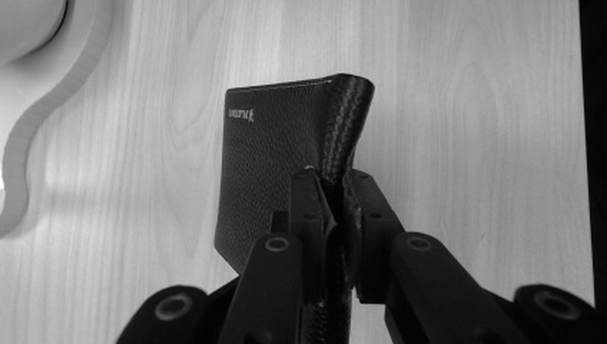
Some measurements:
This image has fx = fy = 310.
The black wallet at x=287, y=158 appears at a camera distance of 0.12 m.
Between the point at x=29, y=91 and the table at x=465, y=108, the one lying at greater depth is the point at x=29, y=91.
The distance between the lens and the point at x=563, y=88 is 0.19 m.
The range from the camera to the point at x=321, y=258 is 0.08 m.
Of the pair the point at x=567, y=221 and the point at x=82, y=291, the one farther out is the point at x=82, y=291.
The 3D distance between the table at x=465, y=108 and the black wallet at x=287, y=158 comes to 0.13 m.
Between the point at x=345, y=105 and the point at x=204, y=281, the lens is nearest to the point at x=345, y=105.
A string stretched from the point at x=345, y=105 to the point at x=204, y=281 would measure 0.17 m.
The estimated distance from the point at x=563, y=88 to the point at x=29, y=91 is 0.36 m.
